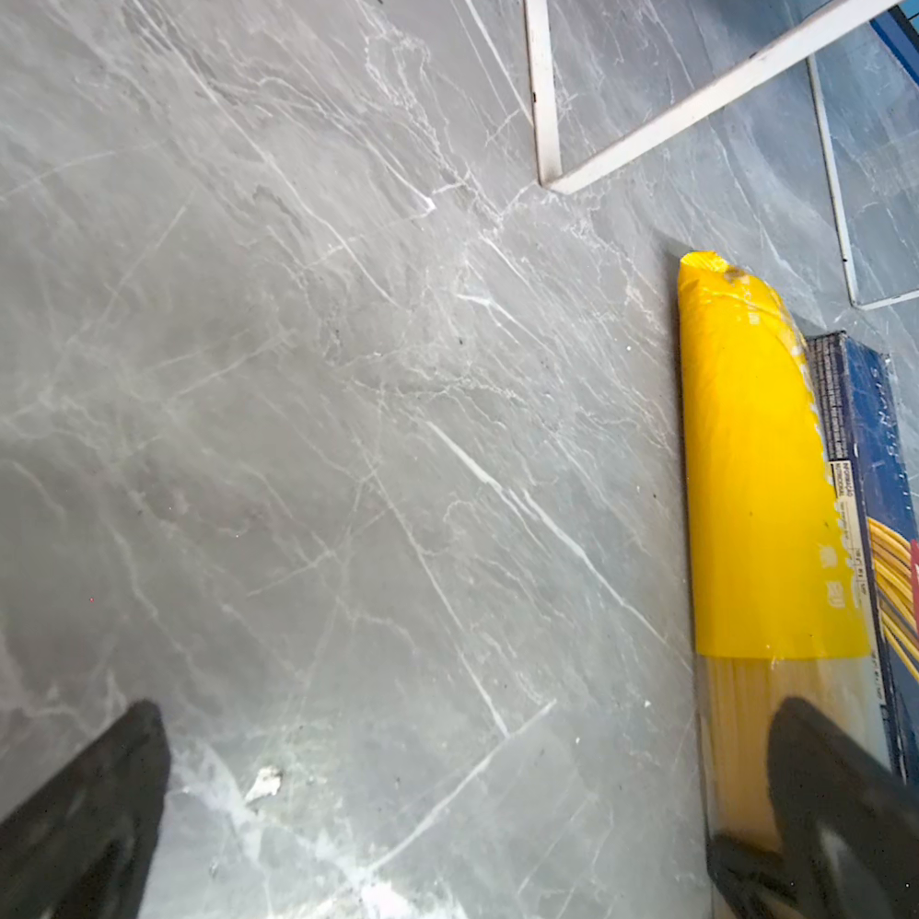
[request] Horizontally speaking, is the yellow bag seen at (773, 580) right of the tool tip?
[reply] yes
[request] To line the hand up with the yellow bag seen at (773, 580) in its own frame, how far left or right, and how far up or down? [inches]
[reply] right 4.6 inches, down 3.1 inches
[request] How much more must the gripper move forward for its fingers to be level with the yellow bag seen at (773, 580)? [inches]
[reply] 4.6 inches
